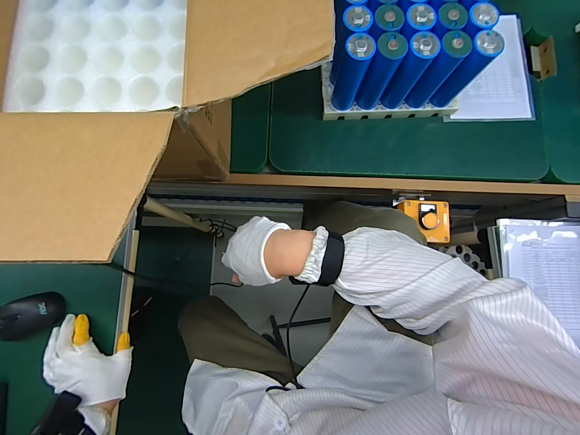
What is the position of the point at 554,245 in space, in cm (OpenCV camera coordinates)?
(49.0, 5.2, 51.5)

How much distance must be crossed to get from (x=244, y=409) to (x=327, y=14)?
609 mm

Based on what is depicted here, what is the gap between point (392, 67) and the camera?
385mm

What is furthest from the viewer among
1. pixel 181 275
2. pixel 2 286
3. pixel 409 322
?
pixel 181 275

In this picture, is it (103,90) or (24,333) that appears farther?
(24,333)

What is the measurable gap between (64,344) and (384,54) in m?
0.662

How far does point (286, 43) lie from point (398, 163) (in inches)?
13.80

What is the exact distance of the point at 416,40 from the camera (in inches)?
14.60

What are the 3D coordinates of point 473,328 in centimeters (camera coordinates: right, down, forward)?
(17.5, 10.5, 26.5)

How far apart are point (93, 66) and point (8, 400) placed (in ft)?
1.925

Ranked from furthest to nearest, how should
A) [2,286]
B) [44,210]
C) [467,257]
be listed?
[467,257], [2,286], [44,210]

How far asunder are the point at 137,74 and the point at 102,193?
0.261m

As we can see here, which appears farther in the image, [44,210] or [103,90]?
[103,90]

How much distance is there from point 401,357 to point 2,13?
747 millimetres

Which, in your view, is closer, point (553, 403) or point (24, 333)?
point (553, 403)

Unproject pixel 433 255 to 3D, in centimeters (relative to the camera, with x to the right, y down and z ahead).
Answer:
(18.5, 4.9, 36.0)

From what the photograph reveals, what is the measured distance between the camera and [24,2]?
1.328ft

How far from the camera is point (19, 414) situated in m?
0.495

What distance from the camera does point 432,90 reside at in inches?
17.66

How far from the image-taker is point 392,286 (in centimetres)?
33.4

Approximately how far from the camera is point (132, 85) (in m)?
0.381

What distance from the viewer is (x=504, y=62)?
20.86 inches

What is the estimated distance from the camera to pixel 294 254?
13.21 inches
